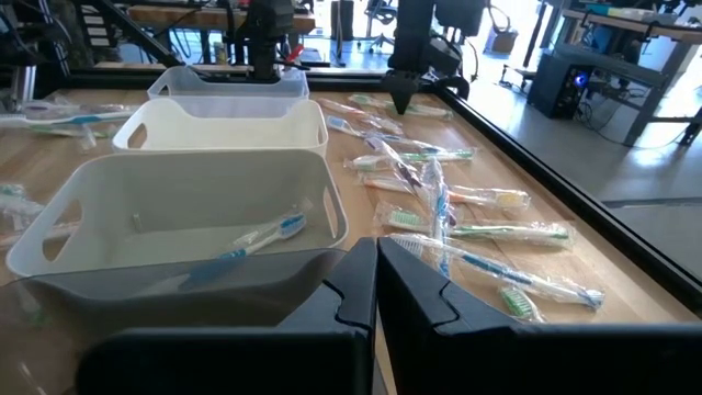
Does the surface at (x=308, y=102) sit beyond the 80 centimetres mark from the camera? True or false?
=> false
Which one is closer to the lens, the surface at (x=650, y=85) or the surface at (x=191, y=23), in this image?
=> the surface at (x=191, y=23)
Compute the norm of the vector from the surface at (x=650, y=85) to the surface at (x=308, y=102). No need to be exact. Spell it out.
=> three hundred forty-one centimetres
Order the surface at (x=476, y=213) and the surface at (x=120, y=247) by distance to the camera: which is closest?
=> the surface at (x=120, y=247)
